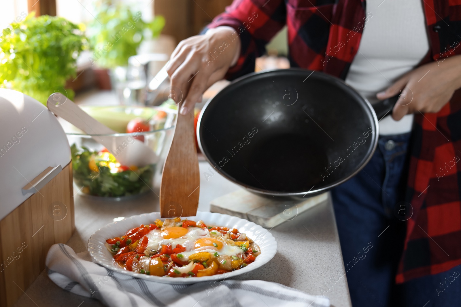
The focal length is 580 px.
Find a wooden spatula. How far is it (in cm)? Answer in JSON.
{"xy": [181, 172], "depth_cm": 83.3}
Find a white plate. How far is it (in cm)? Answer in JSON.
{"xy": [208, 218], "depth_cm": 84.3}
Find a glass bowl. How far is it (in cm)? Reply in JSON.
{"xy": [106, 165], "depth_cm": 91.5}
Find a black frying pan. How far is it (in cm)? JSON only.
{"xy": [289, 132], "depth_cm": 98.3}
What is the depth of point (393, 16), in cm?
95.3
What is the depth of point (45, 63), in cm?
106.3
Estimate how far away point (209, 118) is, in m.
0.91
